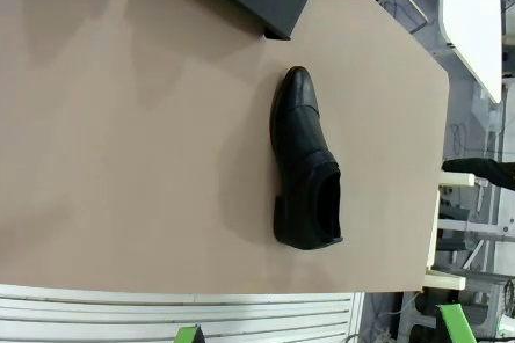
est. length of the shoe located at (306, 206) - 27.1 cm
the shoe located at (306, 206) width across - 8.5 cm
